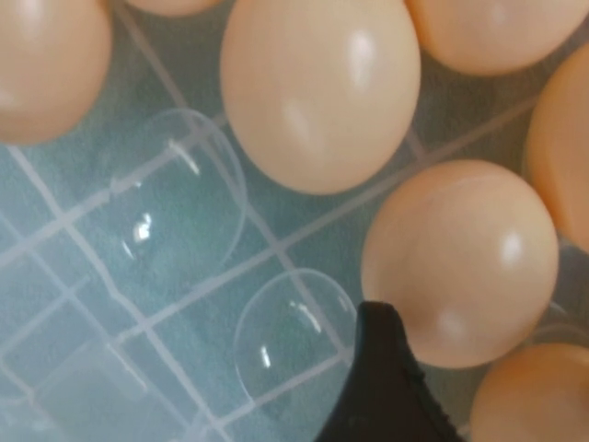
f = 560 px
Comparing pixel (444,332) and pixel (248,343), the smaller distance from the camera belongs to pixel (444,332).
Comparing the egg at (459,261) and pixel (130,19), the smaller distance from the camera belongs to the egg at (459,261).
Comparing pixel (419,315) and pixel (76,180), the smaller distance from the camera belongs to pixel (419,315).
The distance from the camera to pixel (525,14) is 11 centimeters.
The z-distance from the camera to pixel (255,77) is 11 centimeters.
Measured point to point, pixel (444,332) and pixel (248,343) are 7 centimeters apart.
